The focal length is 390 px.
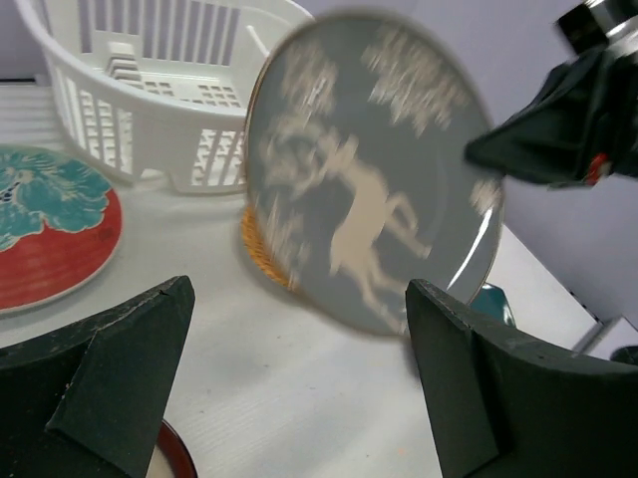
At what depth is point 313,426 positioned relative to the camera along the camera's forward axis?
40.3cm

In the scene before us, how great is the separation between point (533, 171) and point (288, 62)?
0.201m

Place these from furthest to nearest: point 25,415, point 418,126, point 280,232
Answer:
point 418,126 > point 280,232 > point 25,415

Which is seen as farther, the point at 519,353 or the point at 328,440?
the point at 328,440

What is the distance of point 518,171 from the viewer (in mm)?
297

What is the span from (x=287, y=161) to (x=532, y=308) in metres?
0.590

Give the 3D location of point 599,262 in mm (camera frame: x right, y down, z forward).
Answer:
(531, 36, 712)

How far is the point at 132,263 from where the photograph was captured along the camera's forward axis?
1.441 ft

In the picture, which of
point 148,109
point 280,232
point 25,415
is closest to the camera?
point 25,415

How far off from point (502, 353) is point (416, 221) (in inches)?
7.97

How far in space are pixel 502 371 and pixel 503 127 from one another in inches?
10.73

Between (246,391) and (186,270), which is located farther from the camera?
(186,270)

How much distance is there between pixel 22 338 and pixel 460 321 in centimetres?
40.4

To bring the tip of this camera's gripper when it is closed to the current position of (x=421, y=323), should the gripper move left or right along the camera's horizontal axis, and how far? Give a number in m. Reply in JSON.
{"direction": "right", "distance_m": 0.042}

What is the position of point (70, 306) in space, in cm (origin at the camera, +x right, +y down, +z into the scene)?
(-24.1, 6.3, 38.7)

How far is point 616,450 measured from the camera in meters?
0.050

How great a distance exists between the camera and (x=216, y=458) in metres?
0.355

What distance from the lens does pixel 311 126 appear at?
23.5 cm

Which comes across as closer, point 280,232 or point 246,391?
point 280,232

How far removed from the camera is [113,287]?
1.361ft

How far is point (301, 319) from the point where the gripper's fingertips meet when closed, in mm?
335

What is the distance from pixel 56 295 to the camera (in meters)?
0.371

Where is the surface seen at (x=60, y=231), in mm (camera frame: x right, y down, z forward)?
(-269, -12, 416)

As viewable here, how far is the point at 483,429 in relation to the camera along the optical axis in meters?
0.081

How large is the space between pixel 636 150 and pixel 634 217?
48.0 cm

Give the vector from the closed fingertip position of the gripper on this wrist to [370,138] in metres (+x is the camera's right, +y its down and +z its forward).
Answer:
(0.044, -0.085, 0.108)

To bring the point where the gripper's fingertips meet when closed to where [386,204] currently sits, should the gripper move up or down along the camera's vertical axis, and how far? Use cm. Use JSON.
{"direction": "up", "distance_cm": 4.2}
